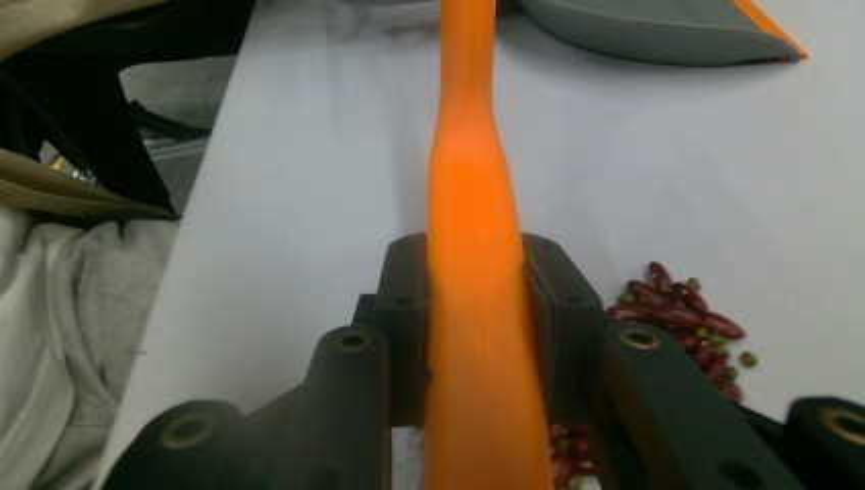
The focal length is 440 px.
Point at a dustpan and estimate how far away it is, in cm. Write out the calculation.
Position in the image: (698, 33)
Edges: (551, 32), (786, 32)
Size in pixels = 786 - 551 = 235 px
Physical size ≈ 12.8 cm
Distance from the camera = focal length · physical size / size in pixels = 440 · 12.8 / 235 = 24.0 cm
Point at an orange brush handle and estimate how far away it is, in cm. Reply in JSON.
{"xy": [484, 401], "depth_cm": 7.4}
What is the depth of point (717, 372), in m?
0.139
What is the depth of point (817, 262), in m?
0.162
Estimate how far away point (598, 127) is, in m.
0.219
